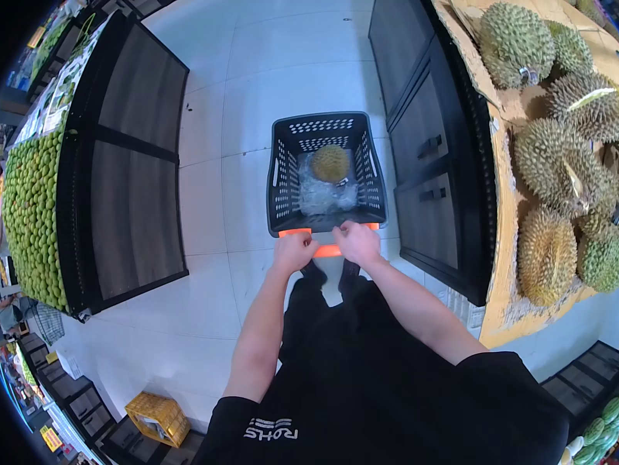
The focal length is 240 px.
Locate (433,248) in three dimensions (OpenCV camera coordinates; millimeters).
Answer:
(454, 57, 790)

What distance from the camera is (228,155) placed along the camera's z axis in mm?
1345

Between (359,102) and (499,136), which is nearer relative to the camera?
(499,136)

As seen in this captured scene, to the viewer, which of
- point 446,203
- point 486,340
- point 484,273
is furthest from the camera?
point 446,203

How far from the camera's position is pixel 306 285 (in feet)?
3.87

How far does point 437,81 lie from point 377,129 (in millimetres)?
704

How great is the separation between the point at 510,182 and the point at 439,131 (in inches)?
13.90

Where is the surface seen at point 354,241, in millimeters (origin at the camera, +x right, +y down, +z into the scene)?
(92, 19, 482)

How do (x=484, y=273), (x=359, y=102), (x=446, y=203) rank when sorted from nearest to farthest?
(x=484, y=273) → (x=446, y=203) → (x=359, y=102)

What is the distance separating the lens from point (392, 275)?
0.40m

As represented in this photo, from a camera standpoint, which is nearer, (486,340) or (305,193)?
(486,340)

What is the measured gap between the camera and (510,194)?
34.8 cm

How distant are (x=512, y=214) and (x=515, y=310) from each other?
0.710 feet

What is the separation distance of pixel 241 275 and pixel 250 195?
18.79 inches

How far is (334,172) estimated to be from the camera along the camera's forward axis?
1.09m

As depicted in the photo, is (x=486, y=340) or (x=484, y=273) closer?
(x=486, y=340)

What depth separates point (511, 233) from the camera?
35.2 cm

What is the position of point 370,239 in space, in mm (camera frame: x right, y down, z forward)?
(125, 14, 482)

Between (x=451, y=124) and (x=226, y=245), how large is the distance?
50.58 inches

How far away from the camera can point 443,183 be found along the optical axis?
0.64m

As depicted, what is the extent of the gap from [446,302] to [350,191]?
0.89 metres

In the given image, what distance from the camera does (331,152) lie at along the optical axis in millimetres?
1068

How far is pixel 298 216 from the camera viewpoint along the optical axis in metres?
1.16
